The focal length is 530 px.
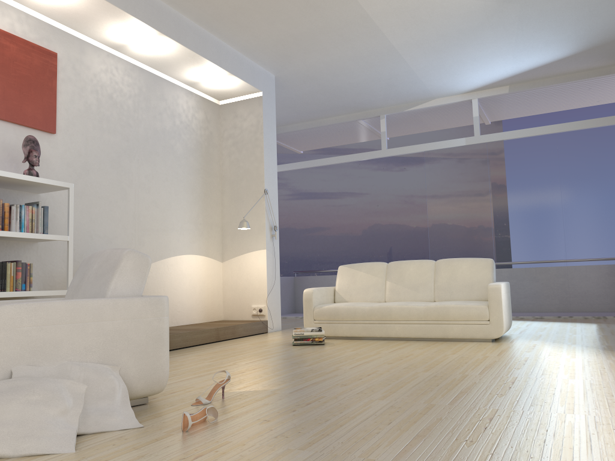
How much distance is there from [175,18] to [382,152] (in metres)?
4.46

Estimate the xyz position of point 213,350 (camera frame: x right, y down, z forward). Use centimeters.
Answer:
(-91, 117, 517)

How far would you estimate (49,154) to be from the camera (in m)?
5.01

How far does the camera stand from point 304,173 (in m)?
13.9

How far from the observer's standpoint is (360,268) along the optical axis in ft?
21.3

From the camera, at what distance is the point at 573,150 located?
781cm

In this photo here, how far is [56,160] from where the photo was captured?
5069 millimetres

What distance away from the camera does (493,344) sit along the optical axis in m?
5.00

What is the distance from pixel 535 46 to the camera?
22.6 feet

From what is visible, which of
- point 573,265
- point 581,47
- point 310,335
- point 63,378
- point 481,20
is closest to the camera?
point 63,378

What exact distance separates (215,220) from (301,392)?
4.50m

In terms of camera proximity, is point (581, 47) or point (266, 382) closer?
point (266, 382)

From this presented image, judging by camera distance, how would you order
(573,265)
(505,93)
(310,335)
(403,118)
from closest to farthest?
(310,335), (573,265), (505,93), (403,118)

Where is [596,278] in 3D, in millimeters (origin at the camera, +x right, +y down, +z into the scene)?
(4103, 677, 7556)

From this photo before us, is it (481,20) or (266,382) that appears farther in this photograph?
(481,20)

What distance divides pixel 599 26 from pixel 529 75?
4.95 ft

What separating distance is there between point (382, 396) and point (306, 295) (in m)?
3.22

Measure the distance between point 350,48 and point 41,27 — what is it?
354 centimetres

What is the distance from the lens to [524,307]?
7.95m

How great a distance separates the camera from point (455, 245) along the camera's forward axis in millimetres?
8473

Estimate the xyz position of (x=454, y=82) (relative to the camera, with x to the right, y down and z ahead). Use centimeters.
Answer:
(223, -224, 806)

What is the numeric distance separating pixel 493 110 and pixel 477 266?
4.34 meters

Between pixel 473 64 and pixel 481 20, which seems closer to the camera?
pixel 481 20
